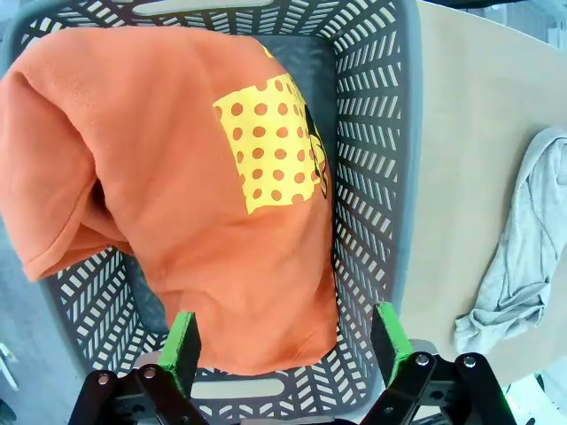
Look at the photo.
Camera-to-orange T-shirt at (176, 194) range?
Approximately 152 millimetres.
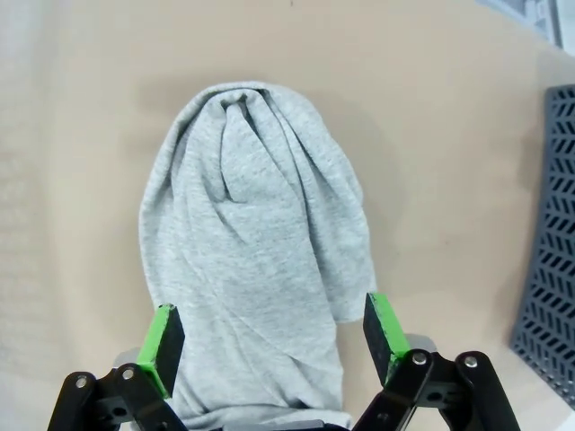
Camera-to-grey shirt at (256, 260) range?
Approximately 158 millimetres.
